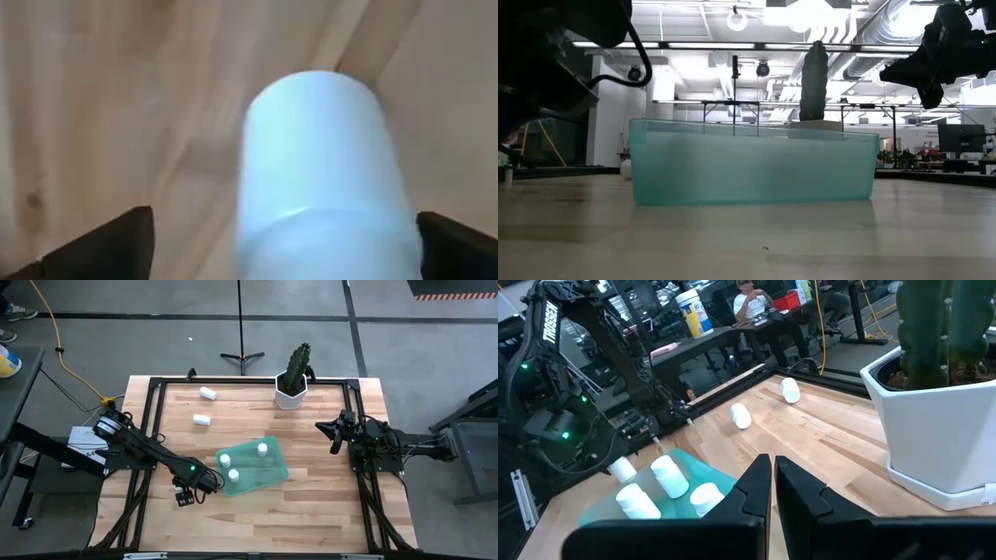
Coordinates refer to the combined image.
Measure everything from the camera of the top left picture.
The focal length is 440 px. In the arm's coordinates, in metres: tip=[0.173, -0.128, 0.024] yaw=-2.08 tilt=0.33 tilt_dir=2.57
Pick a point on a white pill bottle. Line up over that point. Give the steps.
White pill bottle: at (318, 182)
Where the gripper would land: (286, 140)
Error right in the picture ≈ 0.004 m
Error up in the picture ≈ 0.025 m (measured parallel to the ground, though from here the point appears below the landing spot)
Picture right, in the arm's axes = (cos(yaw), sin(yaw)) = (cos(-2.08), sin(-2.08)) = (-0.487, -0.873)
Picture up, in the arm's axes = (-sin(yaw), cos(yaw)) = (0.873, -0.487)
Move = error right × picture right + error up × picture up = 0.004 × (-0.487, -0.873) + 0.025 × (0.873, -0.487) = (0.020, -0.016) m
New position = tip + move = (0.173, -0.128) + (0.020, -0.016) = (0.193, -0.144) m
Length of the move = √(0.020² + (-0.016)²) = 0.026 m
Lined up before moving (within 0.02 m)? 0.026 ≥ 0.02, so no
